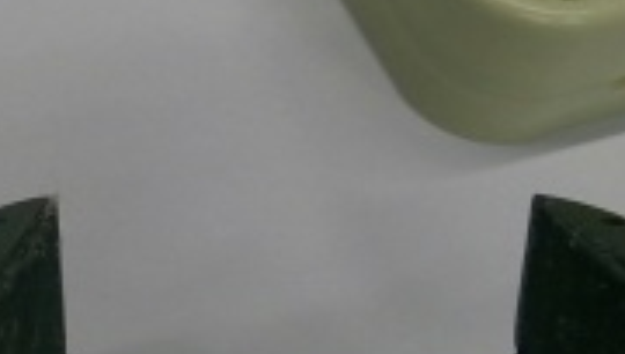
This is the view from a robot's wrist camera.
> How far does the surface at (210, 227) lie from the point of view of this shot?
13.9 cm
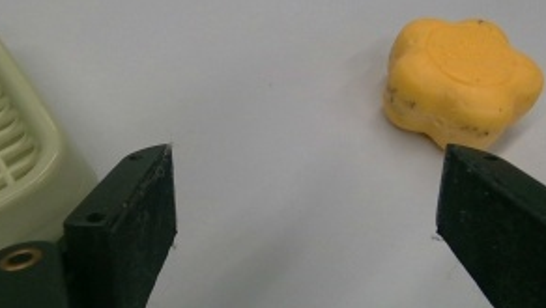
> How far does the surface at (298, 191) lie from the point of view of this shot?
16.9 cm
